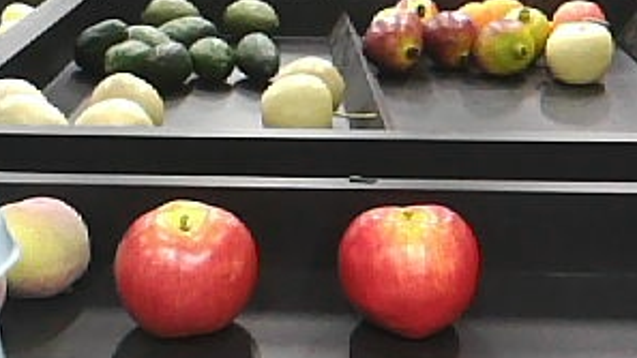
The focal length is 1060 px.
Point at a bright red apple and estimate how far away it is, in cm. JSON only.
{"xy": [393, 39], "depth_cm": 135.3}
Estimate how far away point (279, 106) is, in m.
1.06
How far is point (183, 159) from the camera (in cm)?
93.0
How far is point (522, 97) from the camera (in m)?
1.28
